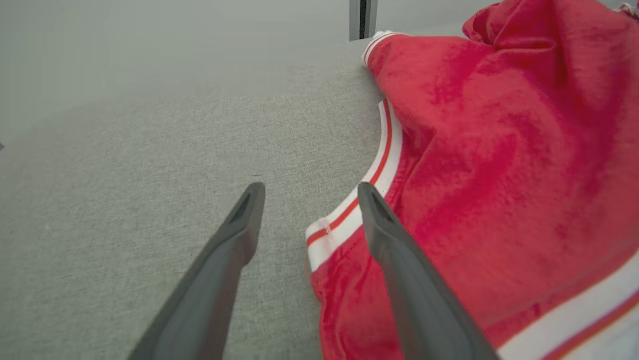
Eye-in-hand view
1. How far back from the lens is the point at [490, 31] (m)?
Estimated at 0.201 meters.
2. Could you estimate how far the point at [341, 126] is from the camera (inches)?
7.9 inches.
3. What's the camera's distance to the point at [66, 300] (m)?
It's roughly 0.132 meters from the lens.
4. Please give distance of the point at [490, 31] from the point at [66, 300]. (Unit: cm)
Close to 35.8 centimeters.
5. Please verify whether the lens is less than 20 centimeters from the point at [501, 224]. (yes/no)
yes
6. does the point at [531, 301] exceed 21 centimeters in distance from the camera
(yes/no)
no
